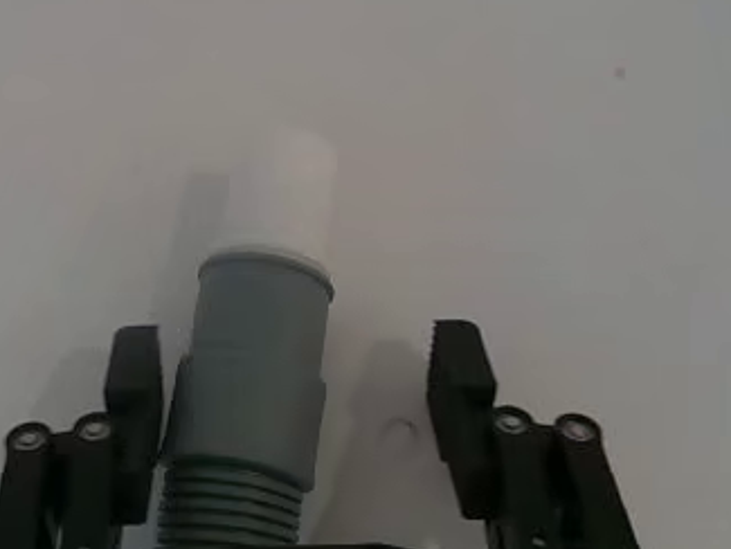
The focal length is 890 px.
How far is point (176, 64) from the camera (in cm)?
19.3
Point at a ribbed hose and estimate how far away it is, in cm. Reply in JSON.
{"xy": [217, 505], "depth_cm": 14.4}
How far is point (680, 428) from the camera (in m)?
0.156
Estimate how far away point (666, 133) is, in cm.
17.9
